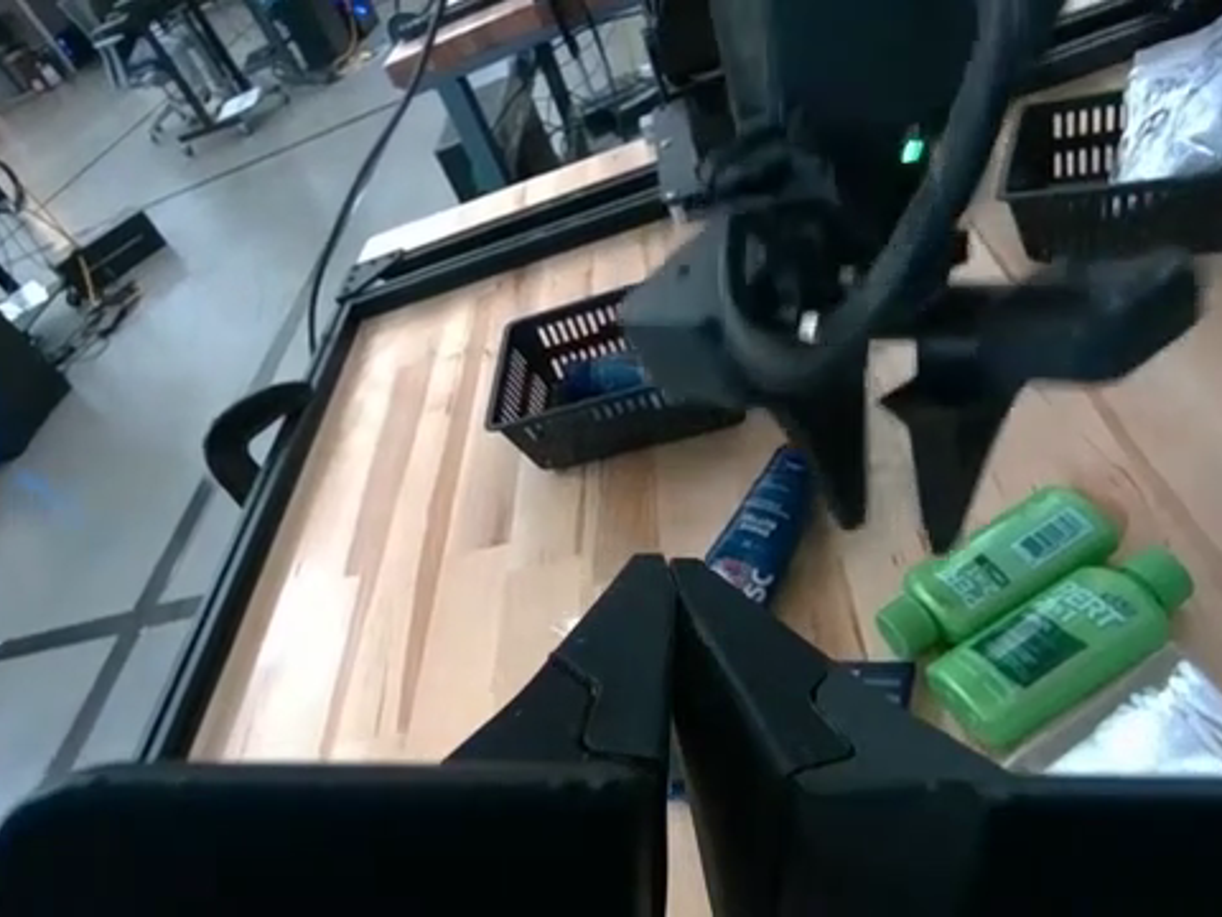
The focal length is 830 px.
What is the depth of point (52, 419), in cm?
328.7
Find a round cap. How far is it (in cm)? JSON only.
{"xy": [1151, 564], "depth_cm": 30.9}
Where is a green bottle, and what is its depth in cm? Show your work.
Position in the image: (1088, 627)
Endpoints: (954, 715), (1184, 569)
Span in pixels = √((1184 − 954)² + (715 − 569)²) = 272 px
Physical span ≈ 10.4 cm
Depth = focal length × physical span / span in pixels = 830 × 10.4 / 272 = 31.7 cm
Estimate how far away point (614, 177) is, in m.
0.750
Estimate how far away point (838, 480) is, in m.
0.313
